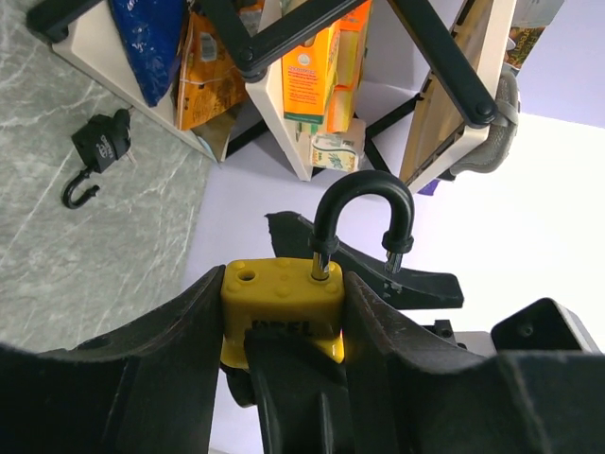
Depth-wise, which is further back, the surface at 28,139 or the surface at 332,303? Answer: the surface at 28,139
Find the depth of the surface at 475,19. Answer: 407 mm
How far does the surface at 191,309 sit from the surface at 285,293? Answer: 36 mm
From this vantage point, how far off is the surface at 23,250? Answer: 397 mm
